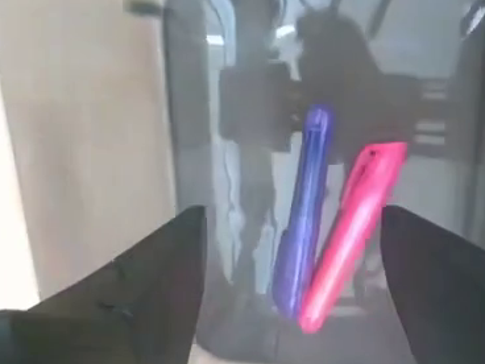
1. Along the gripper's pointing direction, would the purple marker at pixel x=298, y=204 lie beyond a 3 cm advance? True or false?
True
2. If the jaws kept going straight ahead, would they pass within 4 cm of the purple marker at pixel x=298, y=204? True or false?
True
